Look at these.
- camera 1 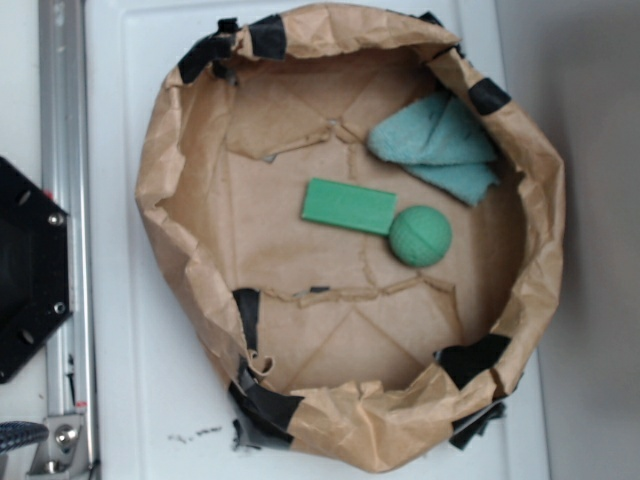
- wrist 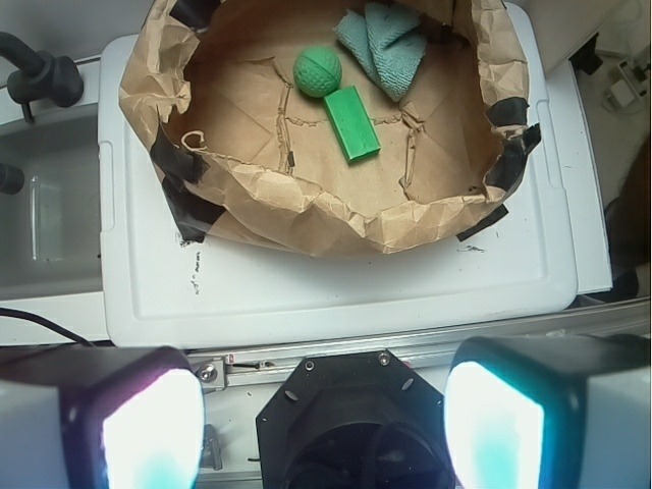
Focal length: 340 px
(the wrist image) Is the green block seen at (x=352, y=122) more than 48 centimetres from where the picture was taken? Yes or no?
no
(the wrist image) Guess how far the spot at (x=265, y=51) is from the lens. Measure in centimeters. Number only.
31.5
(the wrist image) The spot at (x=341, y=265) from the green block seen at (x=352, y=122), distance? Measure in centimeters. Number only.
13.1
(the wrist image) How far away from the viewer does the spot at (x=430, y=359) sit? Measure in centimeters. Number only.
30.9
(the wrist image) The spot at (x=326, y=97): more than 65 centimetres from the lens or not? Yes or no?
no
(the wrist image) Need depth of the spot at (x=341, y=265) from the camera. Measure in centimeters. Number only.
31.7
